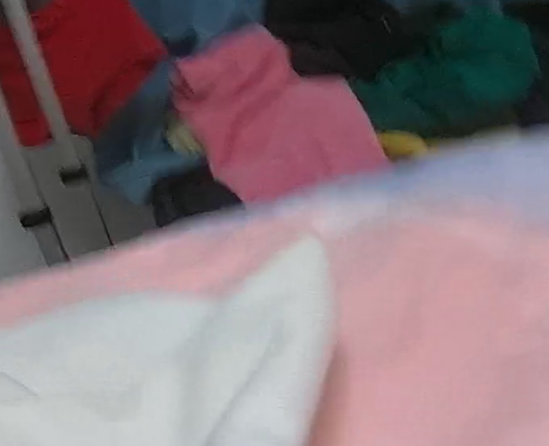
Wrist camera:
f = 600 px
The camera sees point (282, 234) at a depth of 32.6 centimeters.
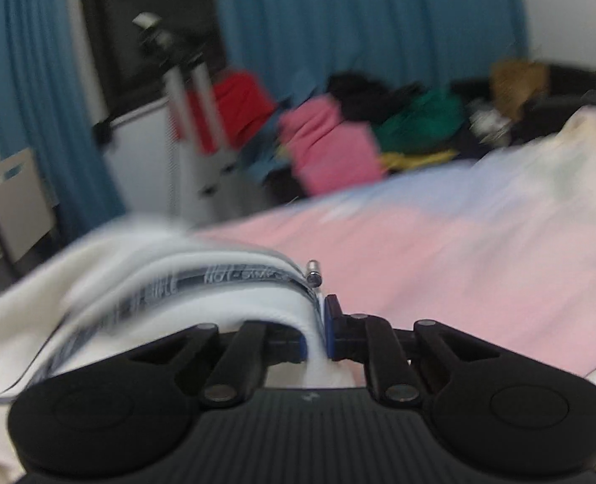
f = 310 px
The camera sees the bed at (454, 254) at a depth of 28.6 centimeters.
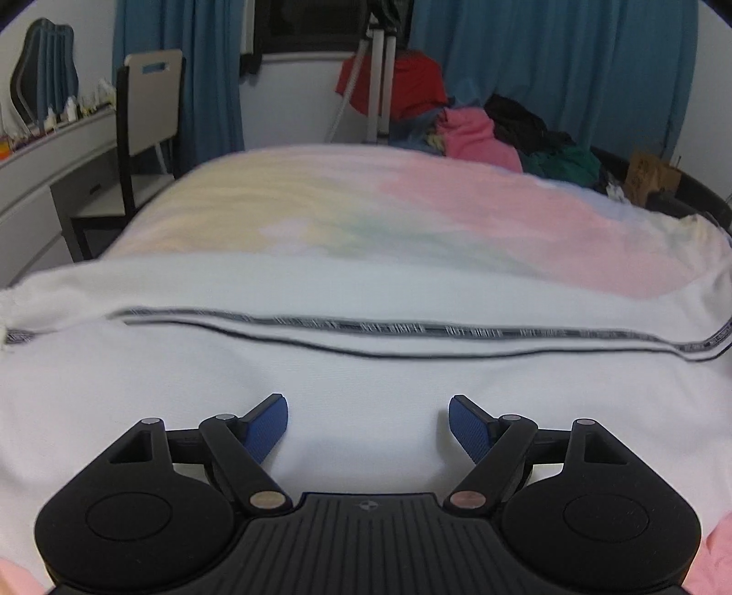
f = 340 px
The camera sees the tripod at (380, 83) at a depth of 88.7 centimeters.
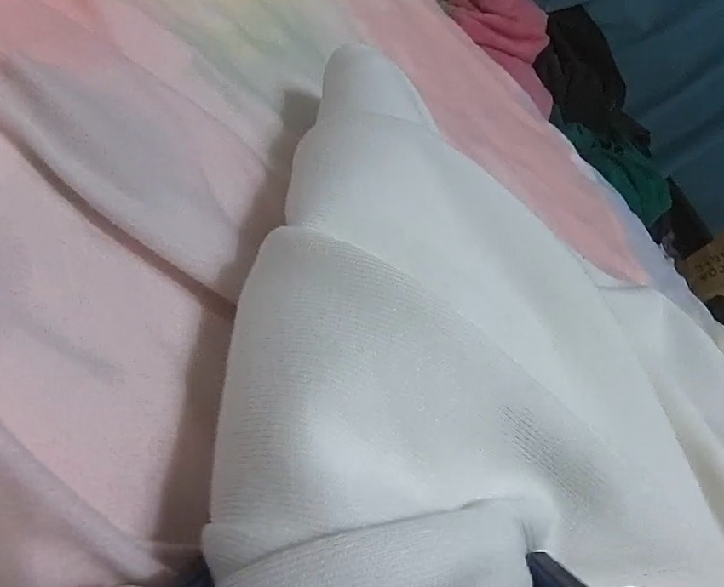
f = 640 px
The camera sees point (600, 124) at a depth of 135.8 centimeters.
